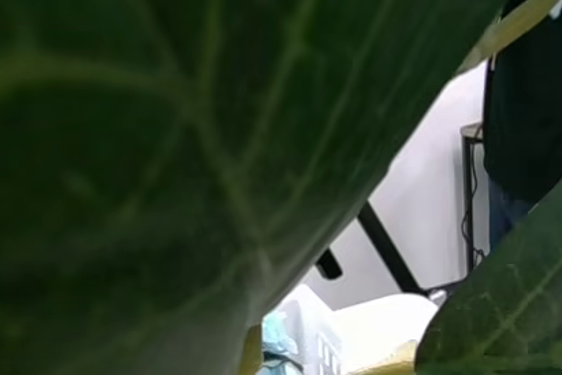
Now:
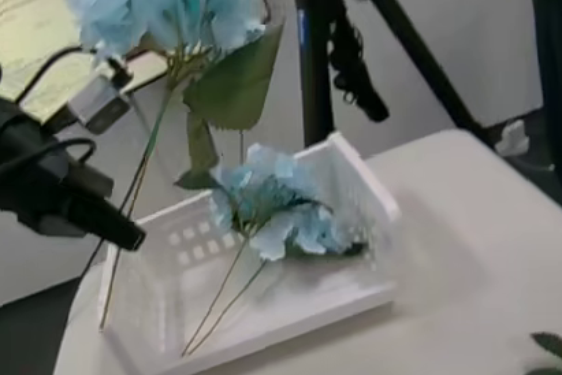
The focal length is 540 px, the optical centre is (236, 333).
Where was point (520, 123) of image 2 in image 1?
[443, 292]
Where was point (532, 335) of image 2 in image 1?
out of view
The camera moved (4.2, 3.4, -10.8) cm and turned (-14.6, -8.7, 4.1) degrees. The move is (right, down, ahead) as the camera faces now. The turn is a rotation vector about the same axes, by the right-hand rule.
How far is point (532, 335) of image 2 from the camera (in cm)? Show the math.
Same point in image 1: out of view, so can't triangulate
Estimated depth: about 50.2 cm
